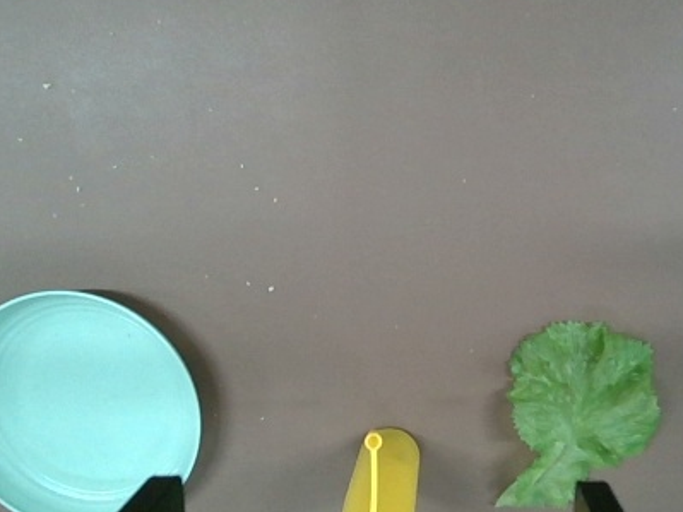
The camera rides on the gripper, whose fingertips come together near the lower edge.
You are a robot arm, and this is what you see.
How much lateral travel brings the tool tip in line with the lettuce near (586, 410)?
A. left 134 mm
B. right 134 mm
B
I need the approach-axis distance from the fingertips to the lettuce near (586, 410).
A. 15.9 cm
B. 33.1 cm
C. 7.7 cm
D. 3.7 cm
B
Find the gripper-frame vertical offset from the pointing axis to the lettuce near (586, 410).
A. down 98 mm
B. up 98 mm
A
